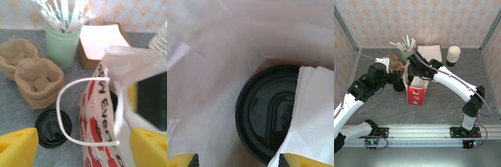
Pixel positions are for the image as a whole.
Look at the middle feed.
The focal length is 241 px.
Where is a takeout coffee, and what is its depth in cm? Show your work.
Position in the image: (269, 109)
Edges: (256, 159), (270, 67)
Apparent size = √((270 - 256)² + (159 - 67)²) = 93 px
Real size ≈ 7.7 cm
Depth = focal length × real size / apparent size = 241 × 7.7 / 93 = 20.0 cm
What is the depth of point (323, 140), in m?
0.155
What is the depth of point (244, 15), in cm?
12.8
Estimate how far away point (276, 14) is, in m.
0.119
